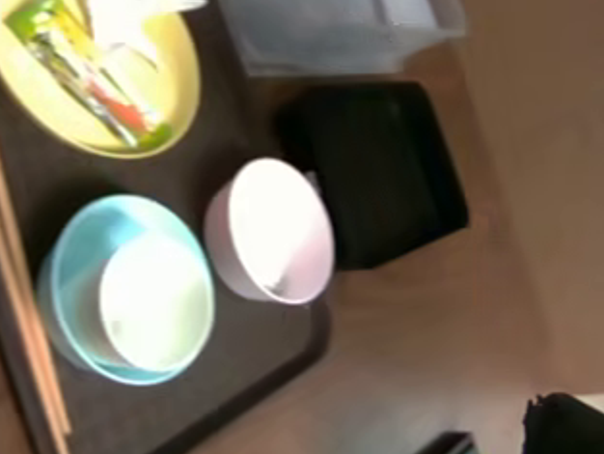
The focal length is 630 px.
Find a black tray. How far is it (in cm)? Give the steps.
Position in the image: (383, 176)
Endpoints: (337, 83), (412, 250)
Size in pixels = √((412 - 337)² + (250 - 83)²) = 183 px
Actual size ≈ 20.8 cm
Distance from the camera = focal length · actual size / size in pixels = 630 · 20.8 / 183 = 71.6 cm
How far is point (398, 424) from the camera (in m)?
0.616
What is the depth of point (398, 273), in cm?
69.0
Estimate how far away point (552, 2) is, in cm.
88.7
